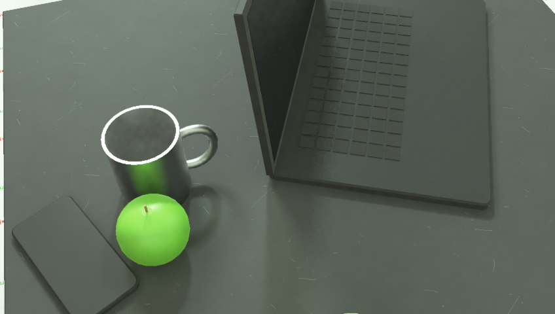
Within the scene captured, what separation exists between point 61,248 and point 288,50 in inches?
12.56

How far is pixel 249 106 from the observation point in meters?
0.720

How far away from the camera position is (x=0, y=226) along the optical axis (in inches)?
60.74

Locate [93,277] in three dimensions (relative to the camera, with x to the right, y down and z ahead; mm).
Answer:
(-178, 116, 575)

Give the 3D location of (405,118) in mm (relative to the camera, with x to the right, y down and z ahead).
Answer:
(148, -44, 688)

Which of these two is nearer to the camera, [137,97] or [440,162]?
[440,162]

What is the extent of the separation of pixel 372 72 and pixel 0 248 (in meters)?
1.168

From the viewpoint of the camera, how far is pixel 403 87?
719 mm

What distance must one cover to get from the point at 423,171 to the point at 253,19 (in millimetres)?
258

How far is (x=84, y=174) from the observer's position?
0.662 metres

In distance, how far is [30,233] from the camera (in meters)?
0.607

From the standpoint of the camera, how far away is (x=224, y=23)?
0.817 metres

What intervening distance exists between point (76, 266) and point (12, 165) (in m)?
0.167

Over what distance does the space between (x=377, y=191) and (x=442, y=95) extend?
16.2 cm

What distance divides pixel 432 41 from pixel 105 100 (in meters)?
0.421

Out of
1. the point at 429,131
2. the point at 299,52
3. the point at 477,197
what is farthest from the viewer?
the point at 299,52

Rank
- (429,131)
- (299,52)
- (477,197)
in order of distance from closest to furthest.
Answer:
(477,197) → (429,131) → (299,52)

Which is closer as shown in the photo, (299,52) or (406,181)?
(406,181)

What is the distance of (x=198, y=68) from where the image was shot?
2.506ft

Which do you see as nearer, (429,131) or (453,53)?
(429,131)

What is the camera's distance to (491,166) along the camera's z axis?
2.157 ft

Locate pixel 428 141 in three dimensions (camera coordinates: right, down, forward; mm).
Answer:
(169, -17, 666)

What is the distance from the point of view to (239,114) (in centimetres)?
71.3
